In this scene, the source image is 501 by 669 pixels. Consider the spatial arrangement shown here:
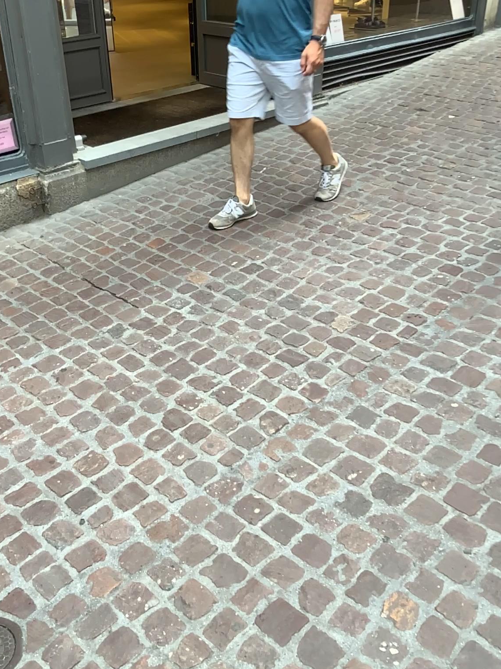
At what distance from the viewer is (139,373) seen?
2.64m

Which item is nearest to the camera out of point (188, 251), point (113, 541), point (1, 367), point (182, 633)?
point (182, 633)

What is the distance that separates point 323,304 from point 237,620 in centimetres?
156

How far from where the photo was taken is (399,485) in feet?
6.86

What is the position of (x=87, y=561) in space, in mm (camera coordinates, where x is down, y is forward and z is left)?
(626, 1912, 452)

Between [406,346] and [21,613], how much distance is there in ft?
5.39

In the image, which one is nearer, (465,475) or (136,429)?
(465,475)

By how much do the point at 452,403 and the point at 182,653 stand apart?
4.07 ft

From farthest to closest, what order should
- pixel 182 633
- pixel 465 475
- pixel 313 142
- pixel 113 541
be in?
pixel 313 142
pixel 465 475
pixel 113 541
pixel 182 633

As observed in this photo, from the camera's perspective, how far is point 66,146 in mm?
3958

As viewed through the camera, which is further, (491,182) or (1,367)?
(491,182)

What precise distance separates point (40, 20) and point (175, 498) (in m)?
2.65

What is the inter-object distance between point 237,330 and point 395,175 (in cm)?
182

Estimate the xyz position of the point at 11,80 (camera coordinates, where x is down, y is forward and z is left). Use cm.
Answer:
(-132, 361, 125)

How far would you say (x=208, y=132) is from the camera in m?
4.73

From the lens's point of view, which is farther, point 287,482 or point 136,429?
point 136,429

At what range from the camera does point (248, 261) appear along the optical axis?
3359mm

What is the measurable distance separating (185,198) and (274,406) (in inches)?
76.5

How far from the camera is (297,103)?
3503 millimetres

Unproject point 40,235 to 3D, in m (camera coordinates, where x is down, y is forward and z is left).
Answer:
(-0.53, 3.70, 1.12)

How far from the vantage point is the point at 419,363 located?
260 cm

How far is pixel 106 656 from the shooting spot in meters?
1.66

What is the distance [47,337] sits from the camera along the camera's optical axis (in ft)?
9.44
